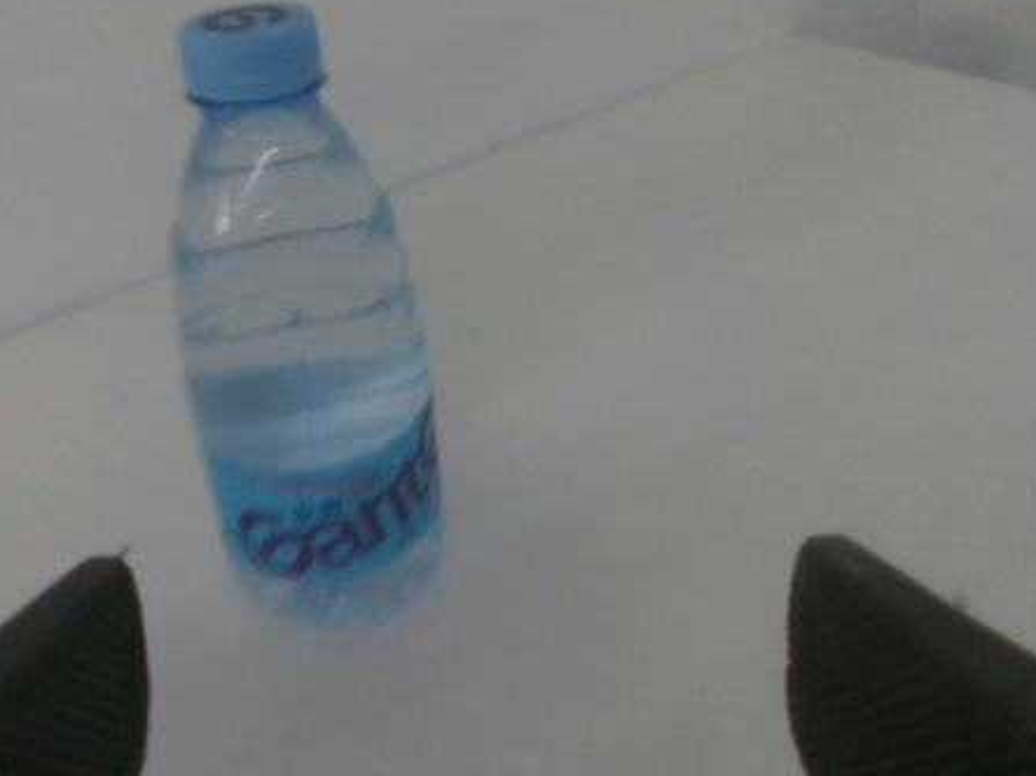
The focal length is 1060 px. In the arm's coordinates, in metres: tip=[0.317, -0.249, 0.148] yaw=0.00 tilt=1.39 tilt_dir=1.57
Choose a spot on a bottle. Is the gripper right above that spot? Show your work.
Bottle: at (307, 333)
Spot straight below the gripper: below the image
Gap right in the image ≈ -0.035 m
Gap up in the image ≈ 0.135 m
Image right, in the arm's axes = (cos(yaw), sin(yaw)) = (cos(0.00), sin(0.00)) = (1.000, 0.000)
Image up, in the arm's axes = (-sin(yaw), cos(yaw)) = (0.000, 1.000)
Move = gap right × image right + gap up × image up = -0.035 × (1.000, 0.000) + 0.135 × (0.000, 1.000) = (-0.035, 0.135) m
New position = tip + move = (0.317, -0.249) + (-0.035, 0.135) = (0.282, -0.114) m
Distance to move = √((-0.035)² + 0.135²) = 0.139 m
Lined up (within 0.02 m)? 0.139 ≥ 0.02, so no
